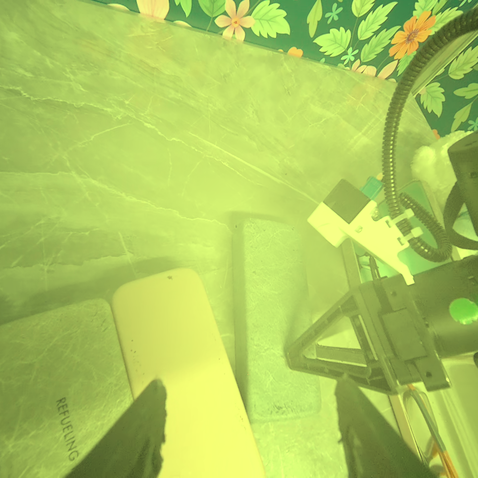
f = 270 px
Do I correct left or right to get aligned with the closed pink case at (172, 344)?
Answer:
left
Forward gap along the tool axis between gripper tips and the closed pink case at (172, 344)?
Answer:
3.0 in
